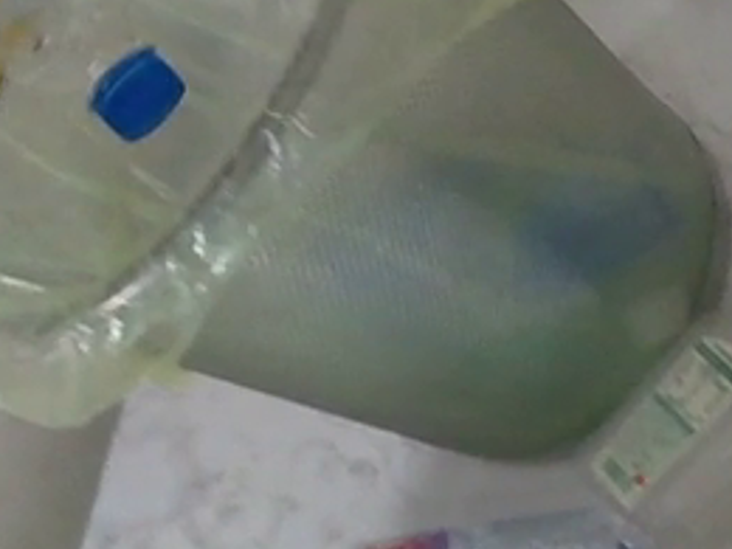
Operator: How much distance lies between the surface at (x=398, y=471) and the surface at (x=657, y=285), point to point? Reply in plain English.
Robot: Taking depth into account, the surface at (x=398, y=471) and the surface at (x=657, y=285) are 0.207 m apart.
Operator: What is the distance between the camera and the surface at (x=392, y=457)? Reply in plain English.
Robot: From where the picture was taken, the surface at (x=392, y=457) is about 0.645 m away.
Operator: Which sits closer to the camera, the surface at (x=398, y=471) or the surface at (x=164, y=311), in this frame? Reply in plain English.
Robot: Looking at the surface at (x=398, y=471) and the surface at (x=164, y=311), the camera sits closer to the surface at (x=164, y=311).
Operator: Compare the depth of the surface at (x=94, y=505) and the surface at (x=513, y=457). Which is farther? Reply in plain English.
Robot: Of the surface at (x=94, y=505) and the surface at (x=513, y=457), the one with the larger depth is the surface at (x=94, y=505).
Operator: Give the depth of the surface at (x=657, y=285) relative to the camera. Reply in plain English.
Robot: In camera coordinates, the surface at (x=657, y=285) has a depth of 0.498 m.
